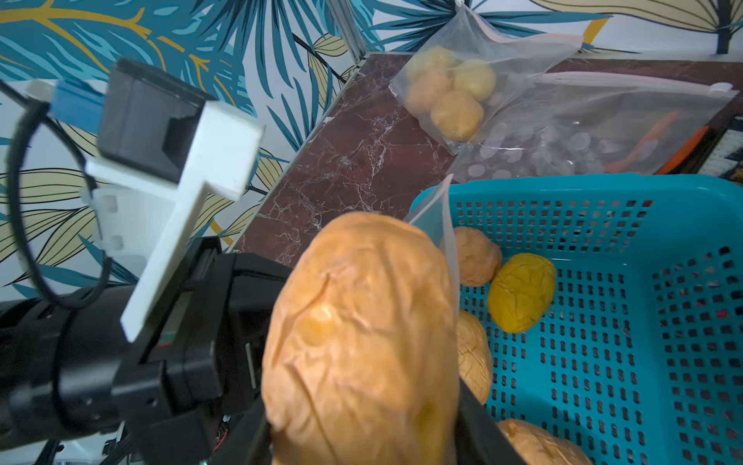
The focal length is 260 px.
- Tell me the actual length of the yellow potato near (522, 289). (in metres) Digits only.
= 0.084
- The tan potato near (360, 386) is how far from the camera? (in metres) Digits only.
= 0.060
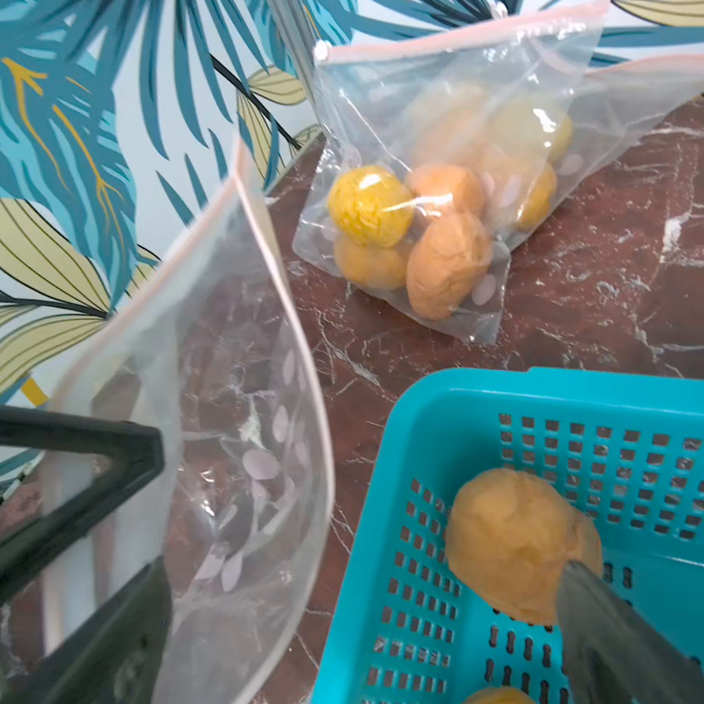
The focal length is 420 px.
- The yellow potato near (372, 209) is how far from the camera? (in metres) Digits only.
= 0.313
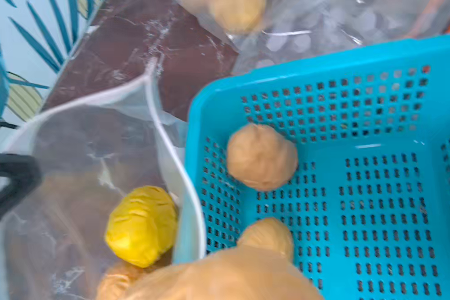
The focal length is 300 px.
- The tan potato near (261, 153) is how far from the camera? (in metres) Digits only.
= 0.303
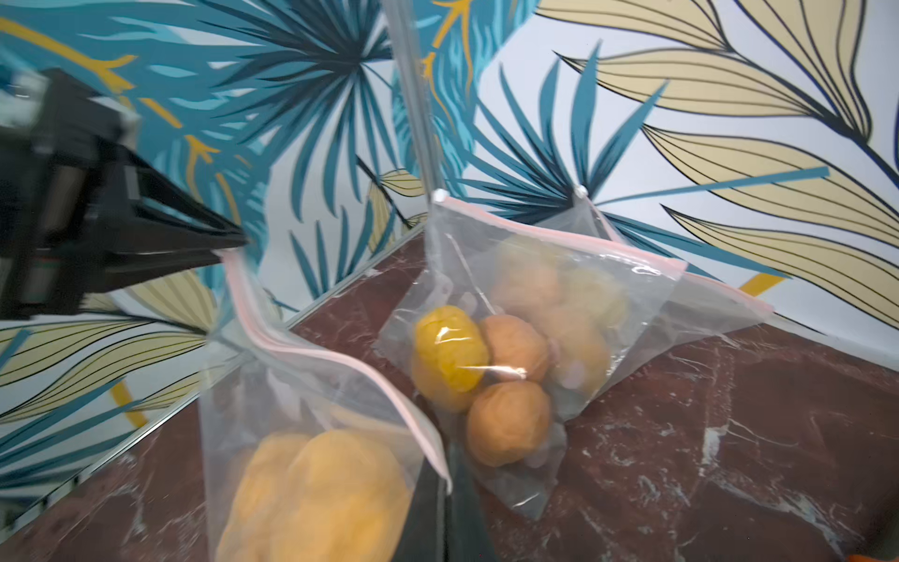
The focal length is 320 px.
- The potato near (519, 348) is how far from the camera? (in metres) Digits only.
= 0.273
